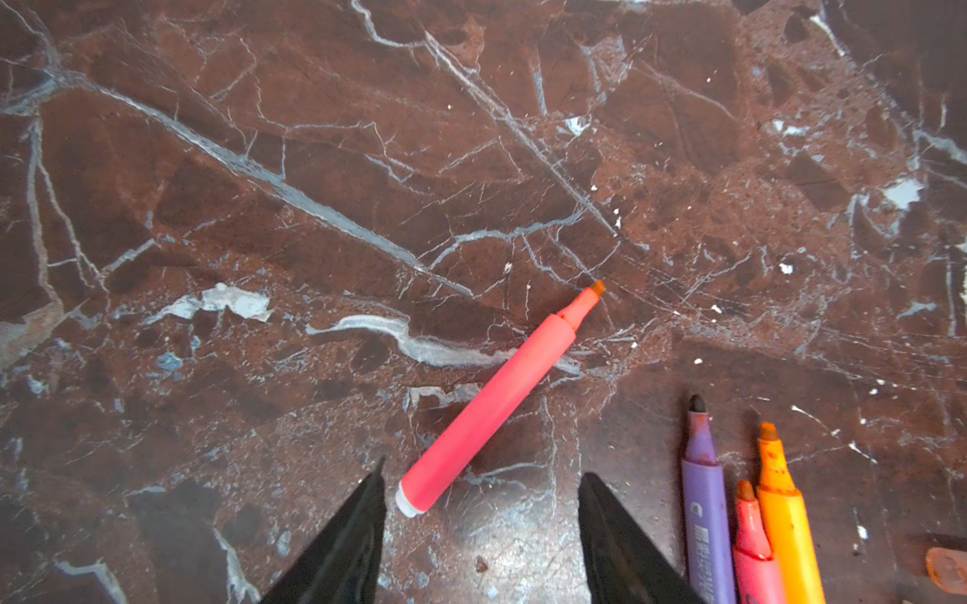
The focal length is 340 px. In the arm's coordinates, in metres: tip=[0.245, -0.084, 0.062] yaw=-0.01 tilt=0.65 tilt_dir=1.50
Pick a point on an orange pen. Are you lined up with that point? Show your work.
Orange pen: pixel (780, 498)
Where the gripper would land if lowered vertically: (473, 455)
Gap right in the picture ≈ 0.127 m
Gap up in the picture ≈ -0.019 m
Picture right, in the arm's axes = (cos(yaw), sin(yaw)) = (cos(-0.01), sin(-0.01)) = (1.000, -0.010)
Picture up, in the arm's axes = (-sin(yaw), cos(yaw)) = (0.010, 1.000)
Move = gap right × picture right + gap up × picture up = 0.127 × (1.000, -0.010) + (-0.019) × (0.010, 1.000) = (0.127, -0.020) m
Target = tip + move = (0.245, -0.084) + (0.127, -0.020) = (0.372, -0.104) m
Distance to move = √(0.127² + (-0.020)²) = 0.129 m
Lined up (within 0.02 m)? 0.129 ≥ 0.02, so no
